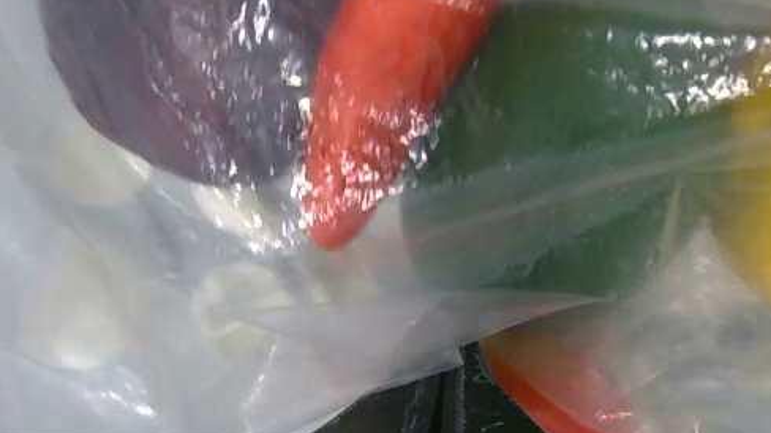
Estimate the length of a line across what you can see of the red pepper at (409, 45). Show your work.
Real span ~ 3.1 cm
Opposite edges: (341, 5), (455, 73)
Apparent span = sqrt((455 - 341)**2 + (73 - 5)**2) = 133 px
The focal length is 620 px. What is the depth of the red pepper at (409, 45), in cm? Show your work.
Distance = focal length * real span / apparent span = 620 * 3.1 / 133 = 14.5 cm
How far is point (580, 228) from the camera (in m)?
0.168
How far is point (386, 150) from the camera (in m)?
0.156
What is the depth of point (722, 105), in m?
0.151
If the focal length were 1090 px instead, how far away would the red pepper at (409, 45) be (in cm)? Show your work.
Distance = focal length * real span / apparent span = 1090 * 3.1 / 133 = 25.4 cm
